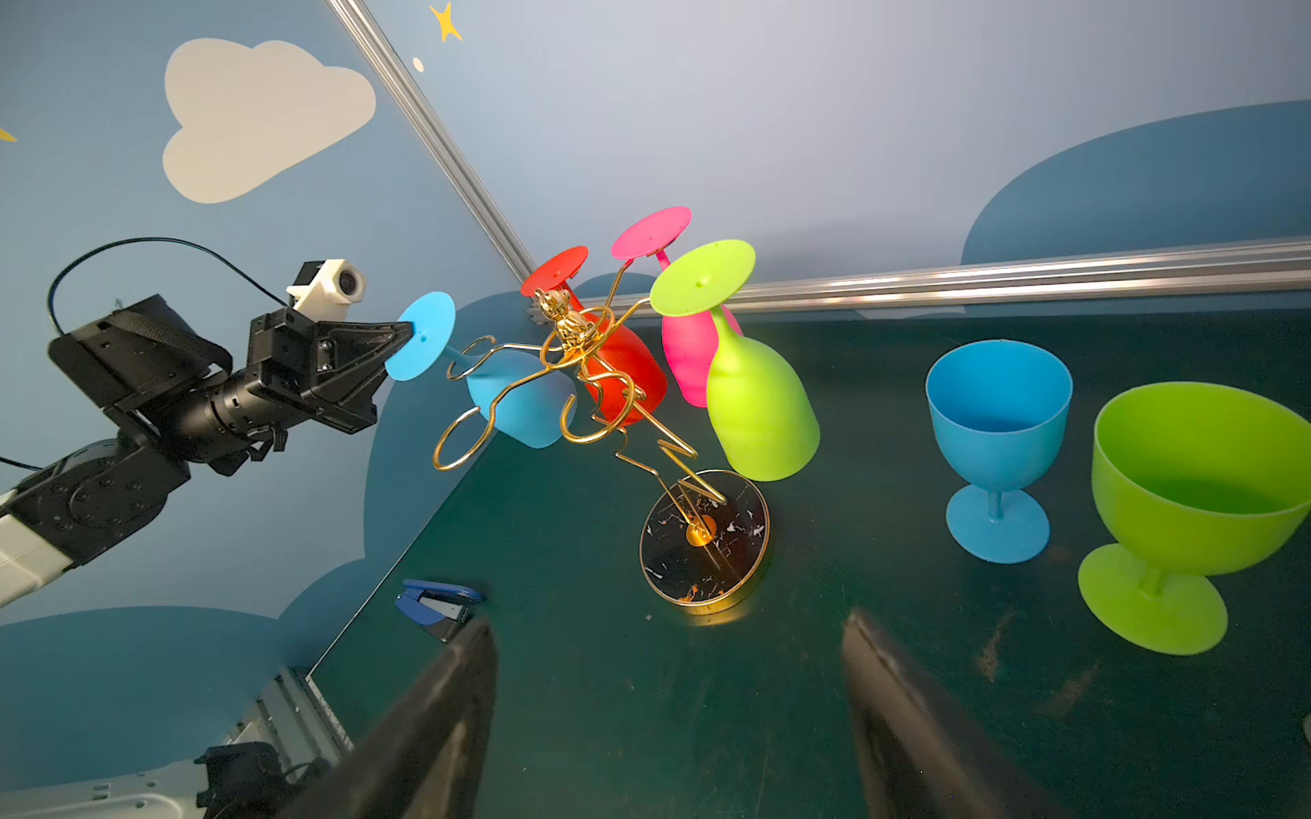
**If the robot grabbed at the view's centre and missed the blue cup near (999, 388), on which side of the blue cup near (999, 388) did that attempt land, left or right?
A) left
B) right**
A

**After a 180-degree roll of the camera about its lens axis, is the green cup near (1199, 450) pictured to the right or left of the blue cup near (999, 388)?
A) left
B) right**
A

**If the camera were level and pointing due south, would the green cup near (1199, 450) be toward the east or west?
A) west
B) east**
A

